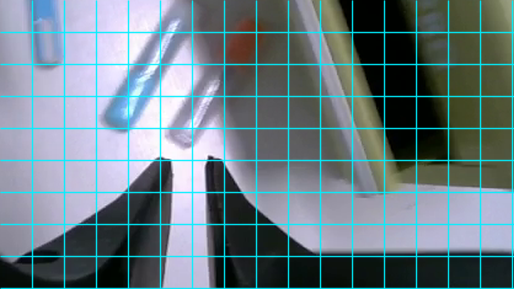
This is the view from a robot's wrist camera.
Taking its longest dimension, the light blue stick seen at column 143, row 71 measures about 12.1 cm.
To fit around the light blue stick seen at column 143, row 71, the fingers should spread 2.6 cm.
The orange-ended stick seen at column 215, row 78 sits 40.7 cm from the camera.
